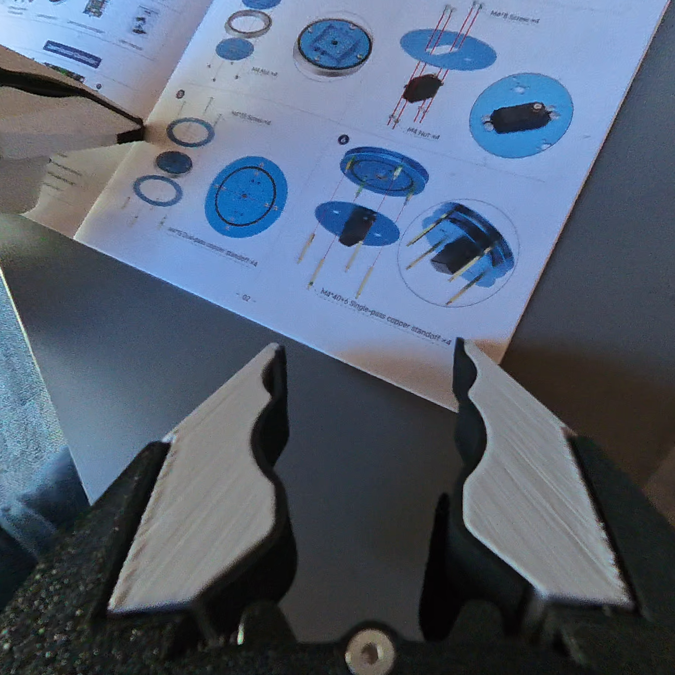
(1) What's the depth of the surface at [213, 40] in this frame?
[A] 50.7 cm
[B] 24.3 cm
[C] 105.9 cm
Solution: B
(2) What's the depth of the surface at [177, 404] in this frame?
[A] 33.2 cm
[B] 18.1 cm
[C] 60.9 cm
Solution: B
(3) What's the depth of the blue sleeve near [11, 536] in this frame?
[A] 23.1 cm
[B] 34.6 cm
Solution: B
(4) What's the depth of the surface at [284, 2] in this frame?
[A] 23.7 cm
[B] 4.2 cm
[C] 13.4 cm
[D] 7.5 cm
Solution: A
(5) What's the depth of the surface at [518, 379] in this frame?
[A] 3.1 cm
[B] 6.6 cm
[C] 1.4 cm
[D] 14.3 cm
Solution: D
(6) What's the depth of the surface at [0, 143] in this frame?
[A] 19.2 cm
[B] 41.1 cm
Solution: A
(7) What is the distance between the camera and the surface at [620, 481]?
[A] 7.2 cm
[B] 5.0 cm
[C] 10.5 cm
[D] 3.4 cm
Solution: A
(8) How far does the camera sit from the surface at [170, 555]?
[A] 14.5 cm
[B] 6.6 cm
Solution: B
